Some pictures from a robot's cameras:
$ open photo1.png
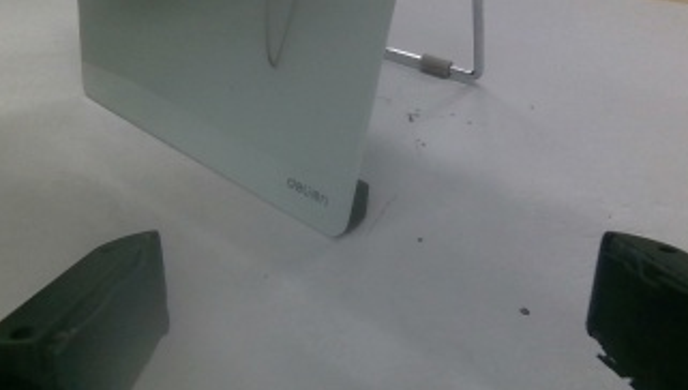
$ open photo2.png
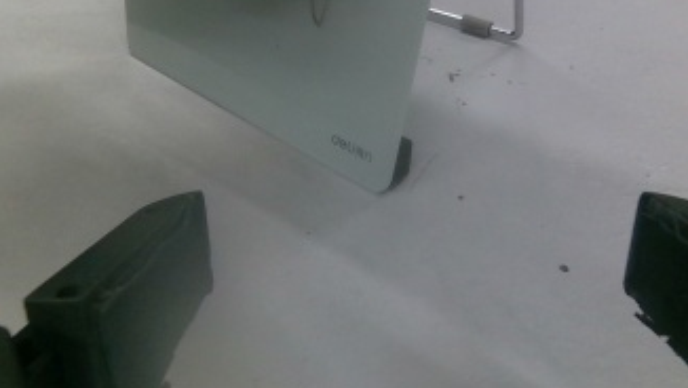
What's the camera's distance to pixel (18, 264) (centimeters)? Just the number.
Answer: 18.2
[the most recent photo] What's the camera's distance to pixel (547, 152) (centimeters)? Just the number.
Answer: 19.7
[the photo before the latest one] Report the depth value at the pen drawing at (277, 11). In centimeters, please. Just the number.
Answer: 17.8
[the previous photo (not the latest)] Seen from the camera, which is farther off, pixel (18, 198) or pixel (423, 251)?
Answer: pixel (18, 198)
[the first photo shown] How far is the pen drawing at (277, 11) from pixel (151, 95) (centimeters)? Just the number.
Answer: 10.1
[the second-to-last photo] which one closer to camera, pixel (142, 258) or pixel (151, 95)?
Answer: pixel (142, 258)
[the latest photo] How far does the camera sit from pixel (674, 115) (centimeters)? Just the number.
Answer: 20.5
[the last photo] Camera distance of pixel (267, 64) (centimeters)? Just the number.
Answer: 20.9
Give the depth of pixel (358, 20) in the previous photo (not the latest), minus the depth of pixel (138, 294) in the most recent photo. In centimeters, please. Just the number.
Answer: 9.4
